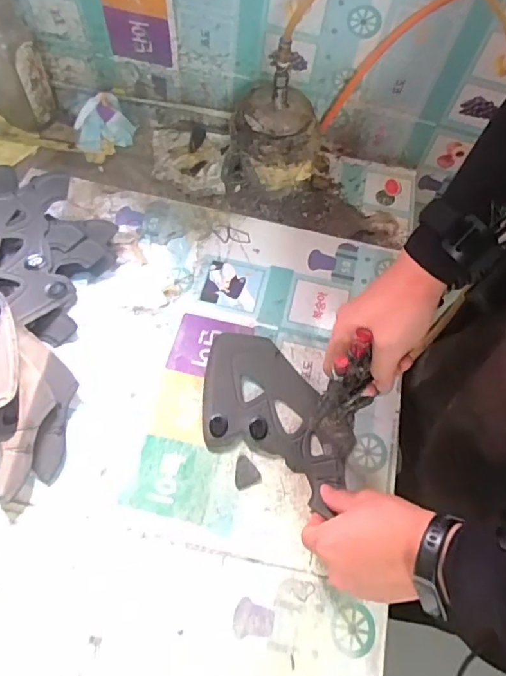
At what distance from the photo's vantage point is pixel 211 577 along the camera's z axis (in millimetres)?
502

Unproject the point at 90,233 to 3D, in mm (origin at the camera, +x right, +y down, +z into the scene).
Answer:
(-197, -132, 617)

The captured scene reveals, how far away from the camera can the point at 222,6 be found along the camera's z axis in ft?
1.89

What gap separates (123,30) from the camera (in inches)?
25.20

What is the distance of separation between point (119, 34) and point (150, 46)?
0.141ft

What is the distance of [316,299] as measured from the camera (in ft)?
2.03

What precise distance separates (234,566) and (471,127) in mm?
610

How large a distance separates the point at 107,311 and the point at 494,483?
0.44 m

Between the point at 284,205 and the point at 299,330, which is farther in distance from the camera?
the point at 284,205

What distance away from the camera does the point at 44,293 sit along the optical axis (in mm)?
590

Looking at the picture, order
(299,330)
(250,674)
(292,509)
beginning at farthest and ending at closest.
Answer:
(299,330) > (292,509) > (250,674)

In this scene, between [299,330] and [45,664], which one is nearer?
[45,664]

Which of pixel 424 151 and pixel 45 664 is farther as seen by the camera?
pixel 424 151

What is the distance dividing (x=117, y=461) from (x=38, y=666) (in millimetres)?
169

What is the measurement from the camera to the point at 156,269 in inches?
24.92

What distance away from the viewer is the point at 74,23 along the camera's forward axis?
0.65 m

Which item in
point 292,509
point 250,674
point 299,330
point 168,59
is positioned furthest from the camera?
point 168,59

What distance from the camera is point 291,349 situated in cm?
59.3

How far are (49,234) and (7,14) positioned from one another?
27.4 centimetres

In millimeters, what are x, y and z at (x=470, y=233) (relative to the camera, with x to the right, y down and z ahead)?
(172, -84, 379)

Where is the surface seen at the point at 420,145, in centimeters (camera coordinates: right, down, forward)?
(24.6, -28.5, 69.4)

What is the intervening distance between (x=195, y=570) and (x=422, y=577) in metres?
0.22

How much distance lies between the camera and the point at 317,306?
2.021ft
